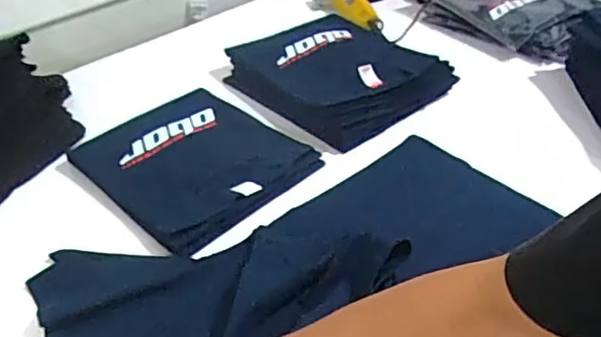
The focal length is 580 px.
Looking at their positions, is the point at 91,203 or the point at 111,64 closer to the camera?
the point at 91,203

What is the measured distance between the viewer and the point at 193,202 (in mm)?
863

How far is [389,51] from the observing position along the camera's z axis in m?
1.153

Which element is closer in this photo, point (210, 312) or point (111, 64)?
point (210, 312)

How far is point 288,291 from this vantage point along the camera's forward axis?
0.729m

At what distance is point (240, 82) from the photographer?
116.5 centimetres

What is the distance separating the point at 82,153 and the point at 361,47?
576 millimetres

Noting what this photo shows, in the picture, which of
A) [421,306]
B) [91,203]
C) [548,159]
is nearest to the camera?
[421,306]

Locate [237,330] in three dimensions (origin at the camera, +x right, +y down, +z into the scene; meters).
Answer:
(-0.077, 0.197, 0.702)

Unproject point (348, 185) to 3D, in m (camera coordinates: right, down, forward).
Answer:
(0.077, 0.028, 0.925)

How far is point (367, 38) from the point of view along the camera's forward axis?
4.006 feet

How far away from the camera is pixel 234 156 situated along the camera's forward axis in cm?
95.2

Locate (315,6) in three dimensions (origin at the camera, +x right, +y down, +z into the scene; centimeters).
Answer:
(3.8, -41.8, 149.0)

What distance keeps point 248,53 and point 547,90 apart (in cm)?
63.9

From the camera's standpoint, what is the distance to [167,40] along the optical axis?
1.243 m

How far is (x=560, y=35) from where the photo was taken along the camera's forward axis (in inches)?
48.77

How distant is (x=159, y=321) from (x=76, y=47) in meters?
1.010

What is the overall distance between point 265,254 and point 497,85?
68.6 cm

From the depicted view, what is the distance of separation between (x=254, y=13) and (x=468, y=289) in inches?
43.40

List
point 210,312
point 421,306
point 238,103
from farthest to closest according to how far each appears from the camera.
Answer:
point 238,103, point 210,312, point 421,306

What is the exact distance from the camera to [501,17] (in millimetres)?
1261

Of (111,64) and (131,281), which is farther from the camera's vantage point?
(111,64)

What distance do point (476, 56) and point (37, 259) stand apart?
2.931 feet
